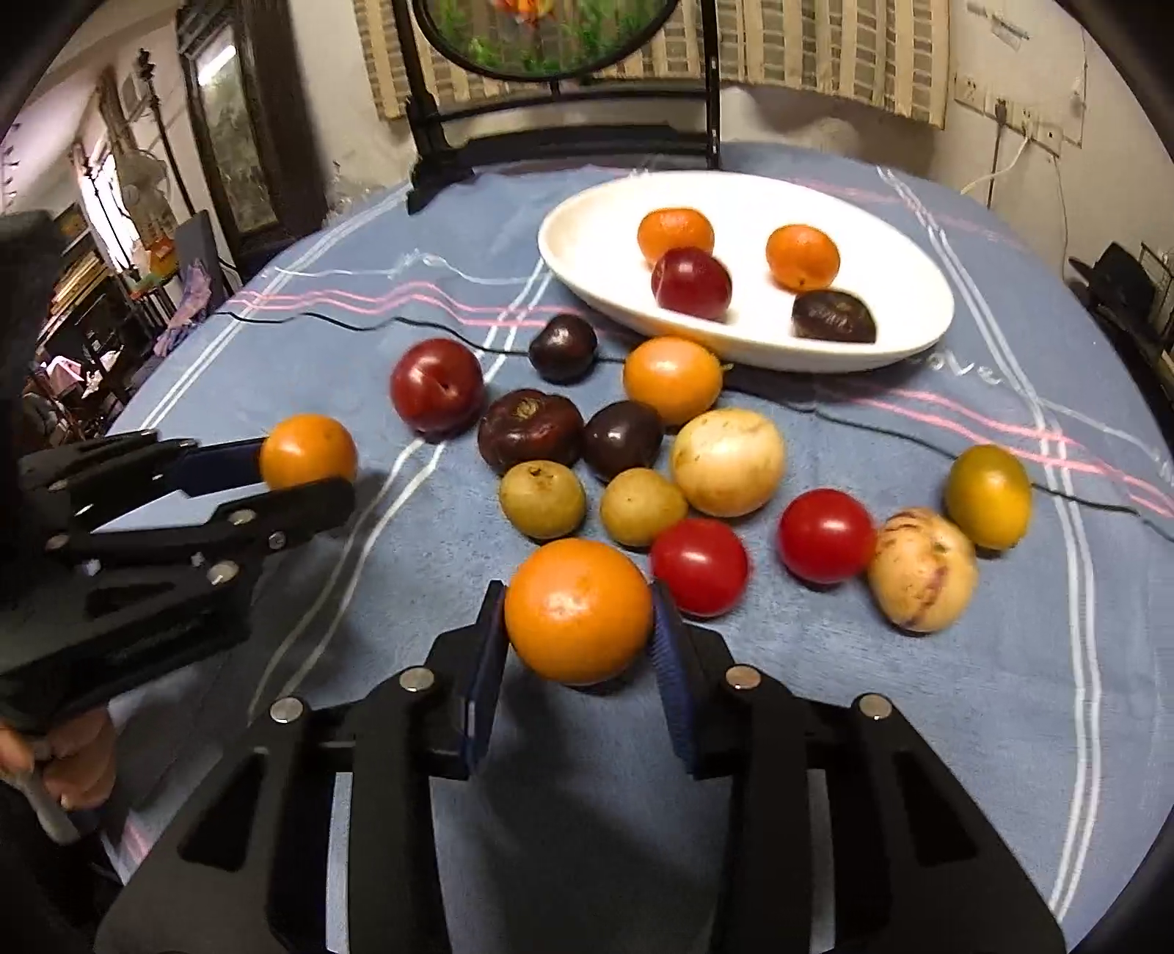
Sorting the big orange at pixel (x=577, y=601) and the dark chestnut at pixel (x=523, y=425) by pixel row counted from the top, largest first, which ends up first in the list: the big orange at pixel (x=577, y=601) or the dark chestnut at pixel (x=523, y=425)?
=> the big orange
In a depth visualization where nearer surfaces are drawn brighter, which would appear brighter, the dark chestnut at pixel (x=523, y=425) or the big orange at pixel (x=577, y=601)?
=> the big orange
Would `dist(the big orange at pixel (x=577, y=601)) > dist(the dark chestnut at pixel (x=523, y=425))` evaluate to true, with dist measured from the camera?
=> no
